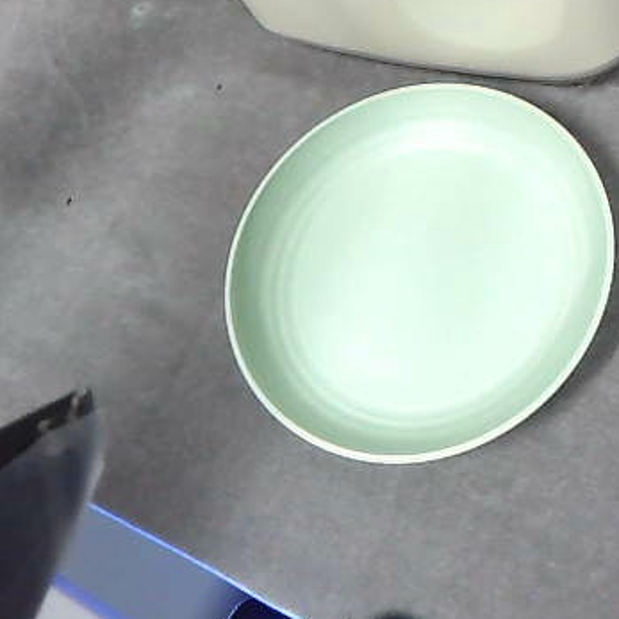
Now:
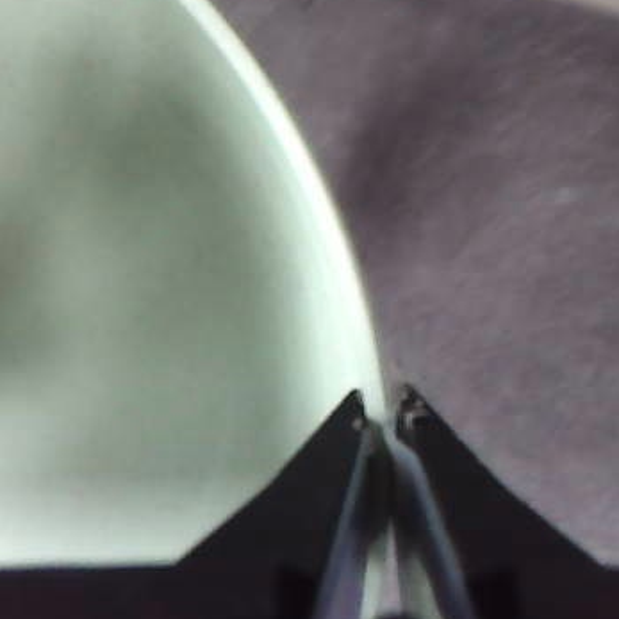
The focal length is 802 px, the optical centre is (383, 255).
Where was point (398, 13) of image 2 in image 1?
[283, 86]
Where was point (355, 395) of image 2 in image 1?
on the gripper
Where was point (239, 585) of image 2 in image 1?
on the gripper
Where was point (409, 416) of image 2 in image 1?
on the gripper
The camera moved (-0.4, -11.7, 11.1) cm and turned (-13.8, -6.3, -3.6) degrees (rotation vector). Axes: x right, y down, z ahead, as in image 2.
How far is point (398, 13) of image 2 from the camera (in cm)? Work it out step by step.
Same point in image 1: (283, 86)
Lens distortion: small
Corrected for the turn = (283, 86) rotated by (13.8, 6.3, 3.6) degrees = (385, -133)
Shift in y = -133 - 13 = -146 px
Pixels from centre = -133 - 255 = -388 px
Depth = (focal length * move down - pixels from centre * move ahead) / shift = (802 * (-11.7) - (-388) * 11.1) / (-146) = (-9383.4 - (-4306.8)) / (-146) = -5076.6 / (-146) = 34.8 cm
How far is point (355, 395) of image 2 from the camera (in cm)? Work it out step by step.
Same point in image 1: it moves with the camera, so can't triangulate
Estimated depth ≈ 12.5 cm
